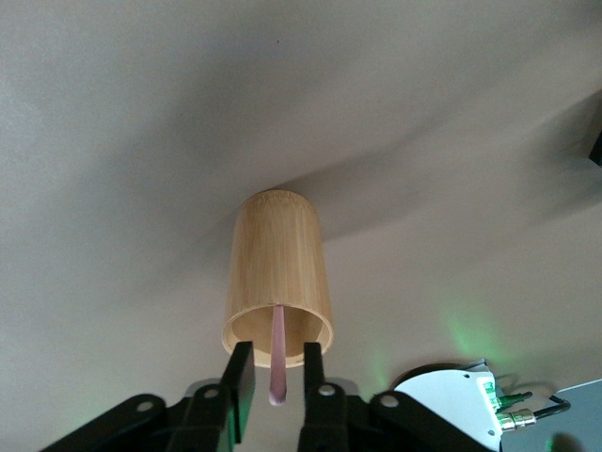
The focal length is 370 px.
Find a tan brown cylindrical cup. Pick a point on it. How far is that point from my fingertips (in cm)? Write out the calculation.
Where the fingertips would meet: at (279, 360), depth ~ 16.4 cm
Tan brown cylindrical cup: at (277, 264), depth ~ 26.0 cm
Ahead = object depth - fingertip depth = 26.0 - 16.4 = 9.6 cm
Right of the fingertips ~ -0.8 cm
Down from the fingertips ~ -3.4 cm
Total distance = sqrt(ahead**2 + right**2 + down**2) = sqrt(9.6**2 + (-0.8)**2 + (-3.4)**2) = 10.2 cm
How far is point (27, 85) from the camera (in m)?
0.256
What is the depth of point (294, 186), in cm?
32.8
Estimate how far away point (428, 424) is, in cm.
9.8
